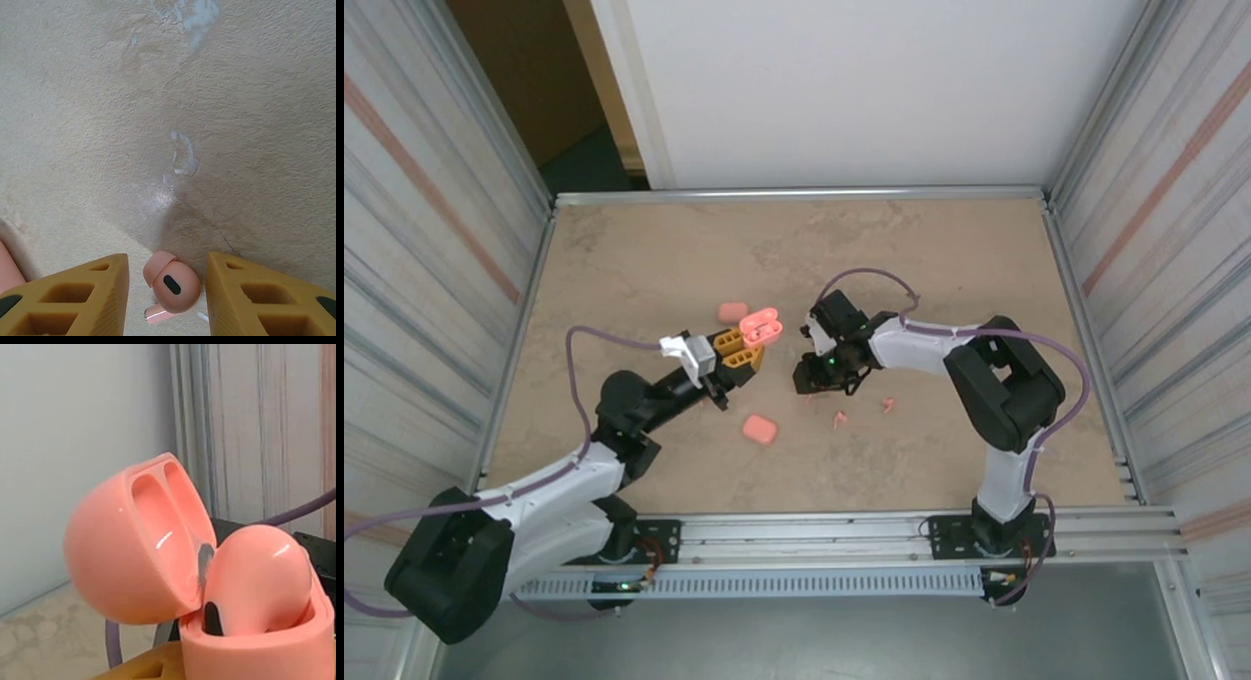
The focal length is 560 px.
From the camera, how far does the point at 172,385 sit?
937mm

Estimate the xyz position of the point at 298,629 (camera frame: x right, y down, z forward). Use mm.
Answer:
(17, 15, 72)

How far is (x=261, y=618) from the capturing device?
0.074 m

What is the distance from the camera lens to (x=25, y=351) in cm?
76.3

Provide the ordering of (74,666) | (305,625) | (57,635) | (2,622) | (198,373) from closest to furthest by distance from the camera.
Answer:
(305,625) < (74,666) < (57,635) < (2,622) < (198,373)

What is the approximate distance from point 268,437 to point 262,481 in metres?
0.075

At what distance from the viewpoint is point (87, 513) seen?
79 mm

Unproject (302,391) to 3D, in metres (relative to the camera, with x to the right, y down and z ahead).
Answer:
(0.201, -0.180, 0.804)

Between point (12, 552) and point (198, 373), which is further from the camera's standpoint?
point (198, 373)

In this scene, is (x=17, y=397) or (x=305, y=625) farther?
(x=17, y=397)

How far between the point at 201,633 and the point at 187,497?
2.6 centimetres

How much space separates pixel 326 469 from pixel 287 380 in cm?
14.9

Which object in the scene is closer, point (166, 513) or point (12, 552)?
point (166, 513)

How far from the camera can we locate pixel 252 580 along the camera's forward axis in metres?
0.074

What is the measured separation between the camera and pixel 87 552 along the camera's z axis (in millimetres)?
79

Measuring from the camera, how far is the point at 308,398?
0.801 m

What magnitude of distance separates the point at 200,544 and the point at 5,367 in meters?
0.717

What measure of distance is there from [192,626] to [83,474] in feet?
2.664

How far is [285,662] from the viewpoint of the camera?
69mm

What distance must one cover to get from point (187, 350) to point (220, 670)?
2.875 feet

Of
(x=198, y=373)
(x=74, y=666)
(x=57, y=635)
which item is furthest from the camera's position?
(x=198, y=373)

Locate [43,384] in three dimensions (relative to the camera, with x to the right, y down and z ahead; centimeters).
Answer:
(-17.0, -17.7, 79.3)

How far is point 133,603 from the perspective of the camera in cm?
7.9
